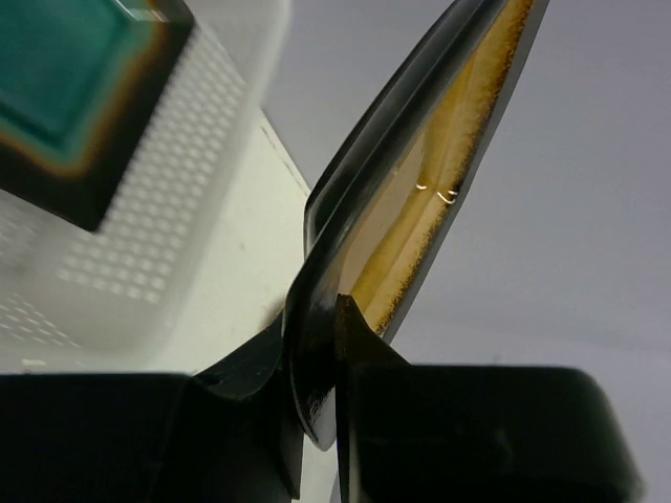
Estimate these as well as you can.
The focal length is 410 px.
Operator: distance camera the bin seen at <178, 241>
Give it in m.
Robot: 0.290 metres
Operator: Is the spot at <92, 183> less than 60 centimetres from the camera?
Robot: yep
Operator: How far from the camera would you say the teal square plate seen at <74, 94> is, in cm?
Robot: 26.2 centimetres
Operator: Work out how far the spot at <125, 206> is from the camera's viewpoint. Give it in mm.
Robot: 303 millimetres
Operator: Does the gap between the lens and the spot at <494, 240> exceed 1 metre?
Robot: nope
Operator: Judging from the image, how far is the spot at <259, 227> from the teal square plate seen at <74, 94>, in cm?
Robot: 28.9 centimetres
